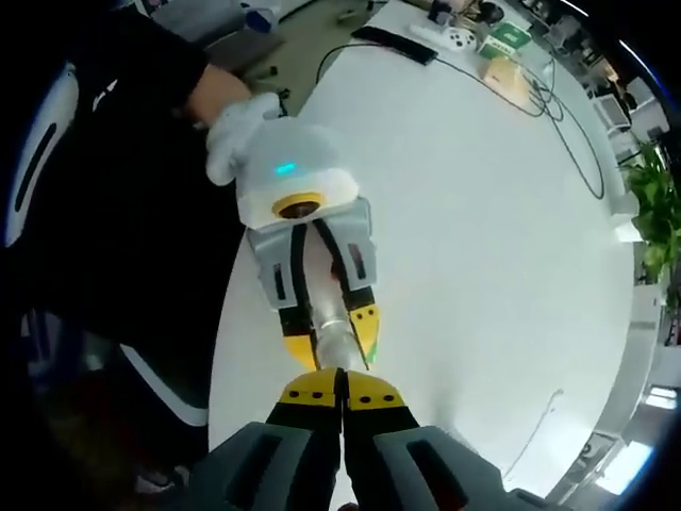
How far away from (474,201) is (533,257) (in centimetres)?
13.4

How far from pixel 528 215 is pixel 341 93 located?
0.327m

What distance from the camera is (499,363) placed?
23.5cm

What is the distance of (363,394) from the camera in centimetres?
8.2

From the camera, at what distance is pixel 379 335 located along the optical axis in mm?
224

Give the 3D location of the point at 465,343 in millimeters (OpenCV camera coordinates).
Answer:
(137, 96, 233)

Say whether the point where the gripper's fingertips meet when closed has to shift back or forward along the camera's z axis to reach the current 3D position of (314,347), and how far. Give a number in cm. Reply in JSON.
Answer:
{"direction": "forward", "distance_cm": 3.7}

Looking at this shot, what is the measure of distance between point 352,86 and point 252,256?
0.267m

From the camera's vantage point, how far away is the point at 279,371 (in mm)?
209

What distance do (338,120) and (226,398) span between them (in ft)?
1.188

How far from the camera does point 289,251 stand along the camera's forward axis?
0.159m

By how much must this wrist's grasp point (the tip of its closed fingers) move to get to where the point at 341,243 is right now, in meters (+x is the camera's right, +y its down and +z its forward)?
(-0.018, -0.069, 0.033)

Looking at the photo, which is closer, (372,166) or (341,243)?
(341,243)

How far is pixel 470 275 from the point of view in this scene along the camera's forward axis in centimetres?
24.1

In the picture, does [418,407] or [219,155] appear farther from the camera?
[418,407]

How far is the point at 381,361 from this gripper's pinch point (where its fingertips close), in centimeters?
10.9

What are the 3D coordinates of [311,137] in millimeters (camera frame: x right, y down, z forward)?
(-19, -59, 94)

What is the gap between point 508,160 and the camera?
10.48 inches

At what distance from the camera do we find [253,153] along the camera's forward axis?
0.299ft

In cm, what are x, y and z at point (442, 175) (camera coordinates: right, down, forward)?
(11.3, -10.8, 24.8)

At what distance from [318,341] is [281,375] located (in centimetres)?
8.4

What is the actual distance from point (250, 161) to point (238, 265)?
0.150 m

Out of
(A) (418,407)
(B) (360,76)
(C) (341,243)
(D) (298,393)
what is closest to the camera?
(D) (298,393)

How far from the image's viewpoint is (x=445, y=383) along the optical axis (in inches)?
8.92

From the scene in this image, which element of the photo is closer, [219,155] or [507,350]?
[219,155]

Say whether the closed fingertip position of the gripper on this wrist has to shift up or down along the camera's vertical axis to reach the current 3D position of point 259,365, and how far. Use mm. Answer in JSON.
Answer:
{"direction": "down", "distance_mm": 53}

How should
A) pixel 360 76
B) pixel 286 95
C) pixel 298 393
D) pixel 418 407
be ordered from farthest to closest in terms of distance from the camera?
1. pixel 286 95
2. pixel 360 76
3. pixel 418 407
4. pixel 298 393
